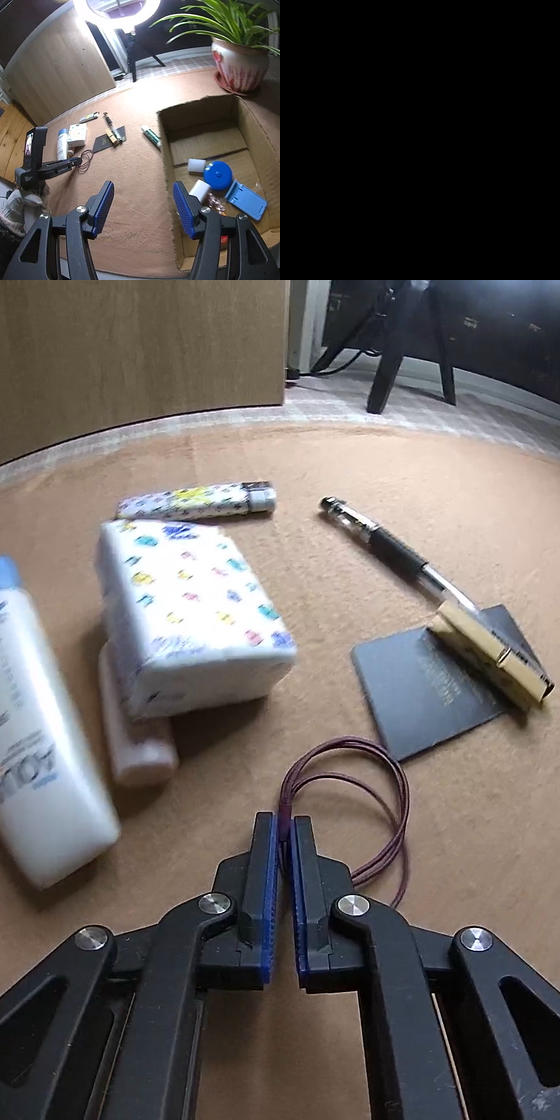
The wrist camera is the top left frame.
Of the potted plant at x=240, y=66 and the point at x=192, y=250, the one with the larger depth is the potted plant at x=240, y=66.
The blue round container at x=217, y=175 appears at a camera distance of 7.1 inches.
For the point at x=99, y=65 versus the blue phone stand at x=245, y=200, the deeper object is the point at x=99, y=65.
